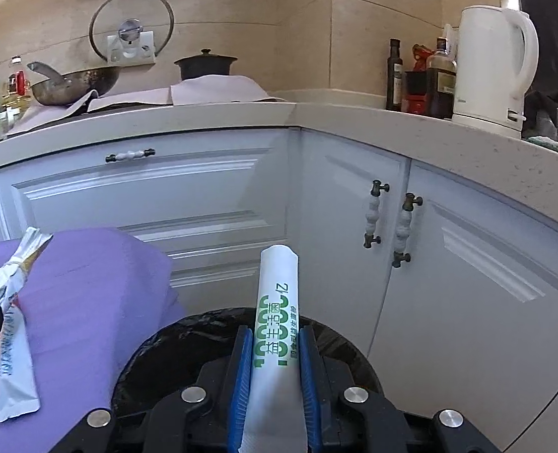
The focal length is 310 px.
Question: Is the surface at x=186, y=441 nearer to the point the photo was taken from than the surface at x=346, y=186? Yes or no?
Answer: yes

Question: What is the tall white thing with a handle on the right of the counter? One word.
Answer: Kettle

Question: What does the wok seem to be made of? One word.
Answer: Metal

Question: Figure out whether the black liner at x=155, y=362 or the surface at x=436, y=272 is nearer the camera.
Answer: the black liner at x=155, y=362

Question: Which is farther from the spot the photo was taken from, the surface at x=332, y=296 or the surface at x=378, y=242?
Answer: the surface at x=332, y=296

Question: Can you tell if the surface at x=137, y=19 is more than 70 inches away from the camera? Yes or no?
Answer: no

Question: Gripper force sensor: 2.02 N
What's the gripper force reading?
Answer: 2.02 N

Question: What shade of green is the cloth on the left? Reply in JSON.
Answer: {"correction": "The cloth on the left is purple, not green."}

